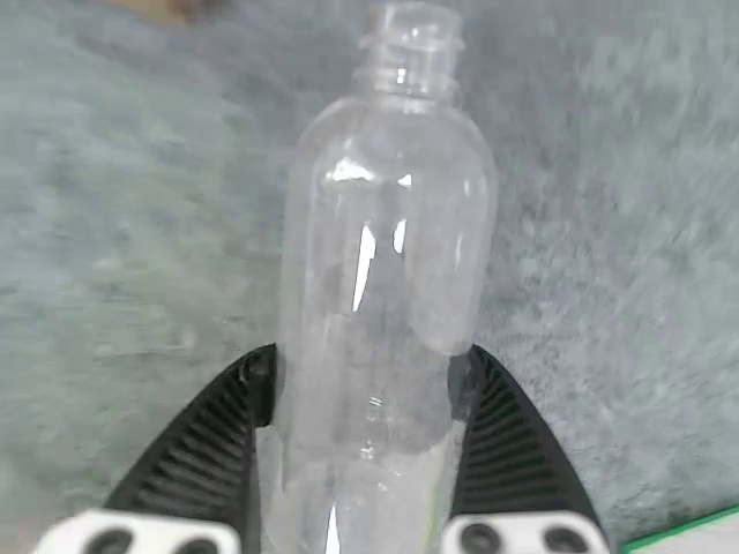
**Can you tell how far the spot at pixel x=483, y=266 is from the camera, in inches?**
7.8 inches

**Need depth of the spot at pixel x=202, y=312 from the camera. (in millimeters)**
190 millimeters

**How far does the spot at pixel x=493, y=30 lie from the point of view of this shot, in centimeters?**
20.1 centimeters

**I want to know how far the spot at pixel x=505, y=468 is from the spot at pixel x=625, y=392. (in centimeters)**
15.9 centimeters

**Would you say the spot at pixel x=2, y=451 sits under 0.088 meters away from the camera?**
no

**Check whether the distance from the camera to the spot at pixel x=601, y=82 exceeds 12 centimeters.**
yes

